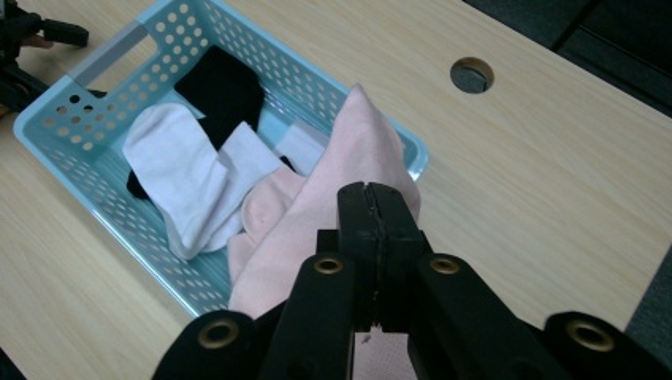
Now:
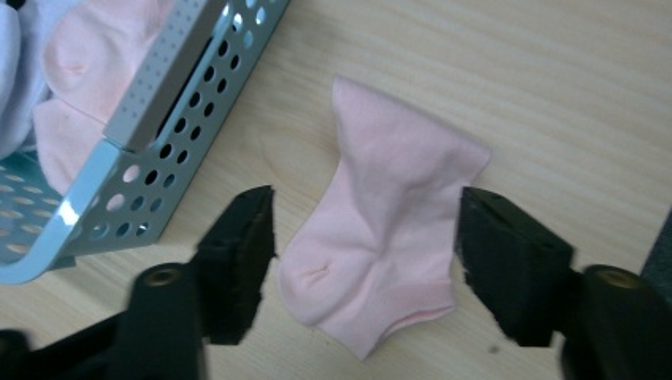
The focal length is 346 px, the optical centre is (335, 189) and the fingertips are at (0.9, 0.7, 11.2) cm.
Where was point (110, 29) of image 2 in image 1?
[283, 195]
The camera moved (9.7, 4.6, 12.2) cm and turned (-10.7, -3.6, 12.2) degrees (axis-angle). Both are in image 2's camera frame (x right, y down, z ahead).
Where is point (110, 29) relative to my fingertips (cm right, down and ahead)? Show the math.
In image 1: (283, 195)
Lens distortion: small
Without the rotation = (283, 195) rotated by (10.7, 3.6, -12.2) degrees = (300, 139)
Parallax in x = 300 − 110 = 190 px
Pixels from centre = 300 − 335 = -35 px
Depth = (focal length × move right − pixels from centre × move ahead) ÷ parallax = (346 × 9.7 − (-35) × 12.2) ÷ 190 = (3356.2 − (-427)) ÷ 190 = 3783.2 ÷ 190 = 19.9 cm
Right of the camera ≈ -13.1 cm
Down from the camera ≈ -9.4 cm
From the fingertips = (right, down, depth) − fingertips = (-13.1, -9.4, 19.9) − (0.9, 0.7, 11.2) = (-14.0, -10.1, 8.7) cm
Between the fingers? no
